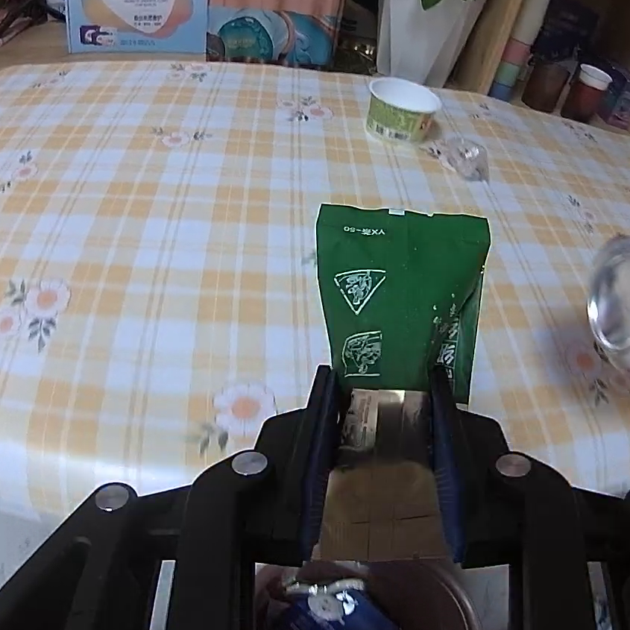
1. Please check if the green snack packet's width goes beyond 20 mm. Answer yes or no.
yes
